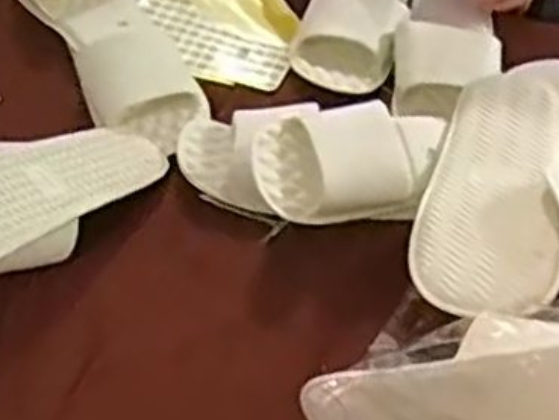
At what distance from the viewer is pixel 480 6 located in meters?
0.945

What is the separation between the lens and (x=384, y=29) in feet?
2.932

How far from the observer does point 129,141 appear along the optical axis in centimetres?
81.0

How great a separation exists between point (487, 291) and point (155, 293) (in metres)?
0.251

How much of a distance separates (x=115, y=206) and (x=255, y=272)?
12.6 centimetres

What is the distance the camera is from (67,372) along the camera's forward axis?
26.63 inches

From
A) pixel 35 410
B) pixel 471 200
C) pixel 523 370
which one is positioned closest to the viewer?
pixel 523 370

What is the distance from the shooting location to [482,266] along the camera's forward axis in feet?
2.240

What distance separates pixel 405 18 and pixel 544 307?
1.181 feet

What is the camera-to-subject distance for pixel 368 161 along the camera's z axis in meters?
0.751

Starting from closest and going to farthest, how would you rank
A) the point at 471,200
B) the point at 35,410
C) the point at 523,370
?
the point at 523,370
the point at 35,410
the point at 471,200

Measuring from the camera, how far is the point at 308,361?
0.699 meters

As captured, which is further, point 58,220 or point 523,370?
point 58,220

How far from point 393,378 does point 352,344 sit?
0.388 ft

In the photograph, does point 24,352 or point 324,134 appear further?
point 324,134

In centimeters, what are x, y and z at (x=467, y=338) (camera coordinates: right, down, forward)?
(12.1, 8.3, 59.6)

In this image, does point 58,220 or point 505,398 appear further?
point 58,220

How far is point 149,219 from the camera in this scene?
755 millimetres

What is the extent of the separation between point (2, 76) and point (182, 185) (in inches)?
10.89

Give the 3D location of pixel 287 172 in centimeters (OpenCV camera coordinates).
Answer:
(0.6, -3.0, 74.3)

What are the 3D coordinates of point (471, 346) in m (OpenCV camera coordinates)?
(0.122, 0.087, 0.589)

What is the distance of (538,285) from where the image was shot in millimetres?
654

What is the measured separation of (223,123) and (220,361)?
24.1 cm
